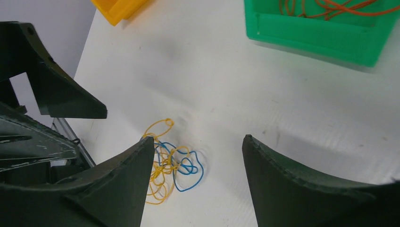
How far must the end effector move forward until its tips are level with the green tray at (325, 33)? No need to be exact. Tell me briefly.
About 0.08 meters along the axis.
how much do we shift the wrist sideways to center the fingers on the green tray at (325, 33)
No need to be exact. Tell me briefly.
Best guess: 0.10 meters to the right.
